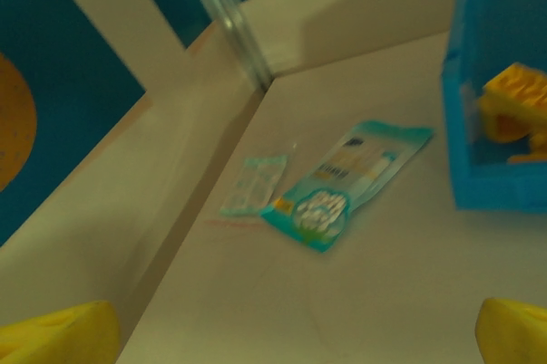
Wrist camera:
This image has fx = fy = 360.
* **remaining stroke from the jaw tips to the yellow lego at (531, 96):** 20.5 centimeters
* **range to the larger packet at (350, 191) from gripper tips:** 24.8 centimeters
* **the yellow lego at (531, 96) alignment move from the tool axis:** 18.0 centimeters right and 1.7 centimeters up
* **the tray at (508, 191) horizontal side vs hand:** right
